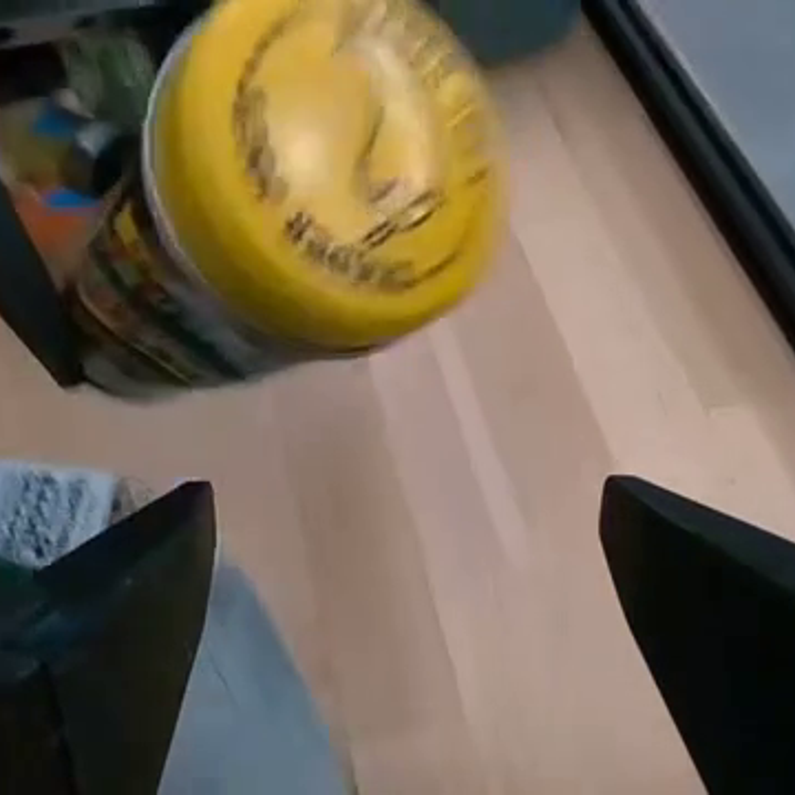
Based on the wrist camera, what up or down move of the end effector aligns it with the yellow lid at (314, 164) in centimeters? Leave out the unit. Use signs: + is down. -5.1
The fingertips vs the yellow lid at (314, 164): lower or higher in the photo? lower
